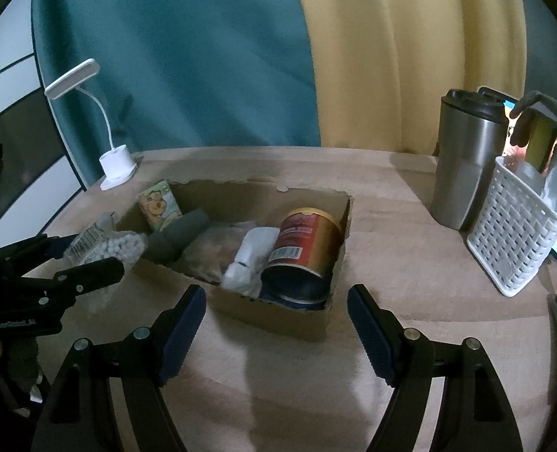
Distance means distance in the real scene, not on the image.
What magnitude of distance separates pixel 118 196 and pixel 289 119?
0.417 metres

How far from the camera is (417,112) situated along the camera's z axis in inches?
13.29

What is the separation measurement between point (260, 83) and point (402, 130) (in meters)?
0.289

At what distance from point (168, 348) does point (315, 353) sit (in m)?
0.142

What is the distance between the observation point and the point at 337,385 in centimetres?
14.7

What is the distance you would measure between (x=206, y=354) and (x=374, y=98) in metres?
0.447

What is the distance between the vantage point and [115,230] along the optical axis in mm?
154

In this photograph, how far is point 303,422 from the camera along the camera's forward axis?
0.419 feet

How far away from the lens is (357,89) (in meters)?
0.340

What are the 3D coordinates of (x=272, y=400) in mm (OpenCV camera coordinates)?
(-4, 139, 145)

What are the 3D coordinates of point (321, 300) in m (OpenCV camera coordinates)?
(0.034, 0.060, 0.177)

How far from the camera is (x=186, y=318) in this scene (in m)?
0.085

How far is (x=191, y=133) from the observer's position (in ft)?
1.726

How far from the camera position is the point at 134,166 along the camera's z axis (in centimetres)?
51.0

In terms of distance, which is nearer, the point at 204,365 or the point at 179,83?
the point at 204,365

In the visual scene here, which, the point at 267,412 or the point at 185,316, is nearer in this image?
the point at 185,316

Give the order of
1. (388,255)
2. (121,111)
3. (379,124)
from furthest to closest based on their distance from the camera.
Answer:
1. (121,111)
2. (379,124)
3. (388,255)

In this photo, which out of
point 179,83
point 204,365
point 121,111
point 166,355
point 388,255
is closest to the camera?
point 166,355

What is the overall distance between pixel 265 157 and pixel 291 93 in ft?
0.461

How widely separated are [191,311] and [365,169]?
1.191 feet

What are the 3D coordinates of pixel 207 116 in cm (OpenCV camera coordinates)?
(-16.4, -25.3, 47.4)

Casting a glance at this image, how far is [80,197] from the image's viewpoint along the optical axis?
487mm

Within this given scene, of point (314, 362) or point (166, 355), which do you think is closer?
point (166, 355)
